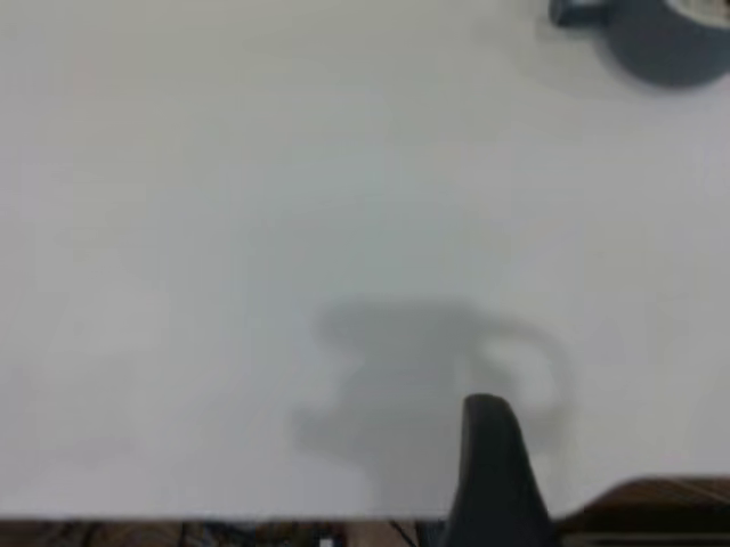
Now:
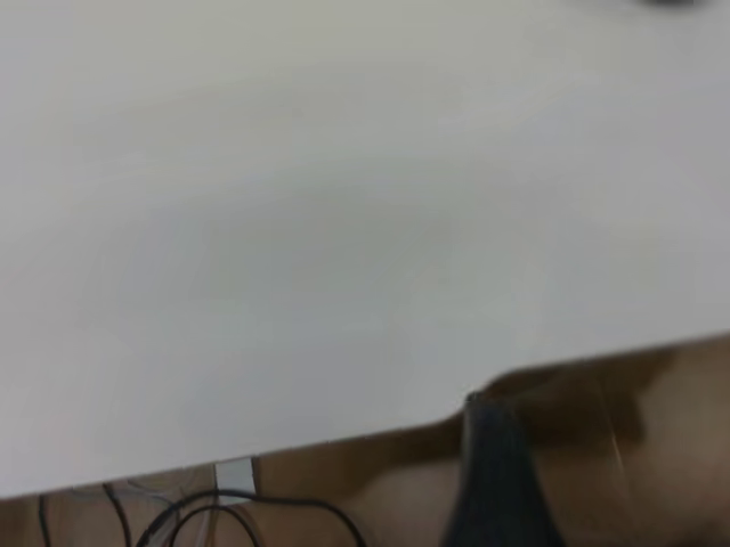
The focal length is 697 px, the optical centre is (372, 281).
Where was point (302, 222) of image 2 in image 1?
[435, 270]
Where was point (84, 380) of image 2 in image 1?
[201, 407]
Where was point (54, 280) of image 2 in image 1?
[176, 299]
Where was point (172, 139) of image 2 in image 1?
[305, 153]
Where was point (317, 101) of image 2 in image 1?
[469, 124]
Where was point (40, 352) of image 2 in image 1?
[160, 372]
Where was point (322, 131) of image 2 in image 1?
[470, 162]
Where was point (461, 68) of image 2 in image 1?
[648, 99]
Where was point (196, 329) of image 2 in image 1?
[313, 373]
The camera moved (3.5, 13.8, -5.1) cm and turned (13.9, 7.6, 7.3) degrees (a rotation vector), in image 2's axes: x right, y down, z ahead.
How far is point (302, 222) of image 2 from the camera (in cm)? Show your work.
Match in image 1: (435, 270)
Lens distortion: small
Corrected for the turn = (435, 270) rotated by (-13.9, -7.6, -7.3) degrees = (352, 439)
Shift in y = 439 − 222 = 217 px
Pixels from centre = 439 − 281 = 158 px
Depth = (focal length × move down − pixels from centre × move ahead) / shift = (697 × 13.8 − 158 × (-5.1)) / 217 = (9618.6 − (-805.8)) / 217 = 10424.4 / 217 = 48.0 cm
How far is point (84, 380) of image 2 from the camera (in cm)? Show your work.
Match in image 1: (201, 407)
Lens distortion: small
Corrected for the turn = (201, 407) rotated by (-13.9, -7.6, -7.3) degrees = (111, 634)
Shift in y = 634 − 380 = 254 px
Pixels from centre = 634 − 281 = 353 px
Depth = (focal length × move down − pixels from centre × move ahead) / shift = (697 × 13.8 − 353 × (-5.1)) / 254 = (9618.6 − (-1800.3)) / 254 = 11418.9 / 254 = 45.0 cm
